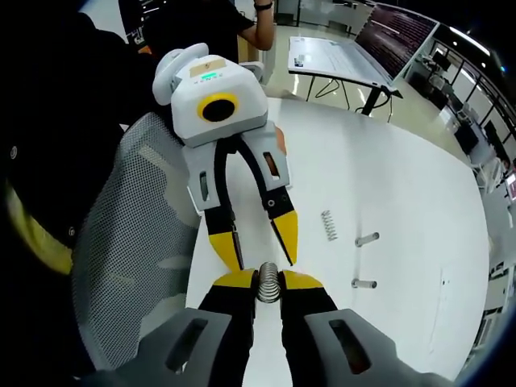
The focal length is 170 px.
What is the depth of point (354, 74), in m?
0.27
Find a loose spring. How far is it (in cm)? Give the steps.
Pixel: (328, 225)
Edge pixels: (324, 210), (333, 240)
Size in the image = √((333 − 324)² + (240 − 210)²) = 31 px
True size ≈ 5.3 cm
Distance = focal length × true size ÷ size in the image = 170 × 5.3 ÷ 31 = 29.1 cm
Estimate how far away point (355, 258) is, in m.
0.25
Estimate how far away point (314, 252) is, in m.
0.26
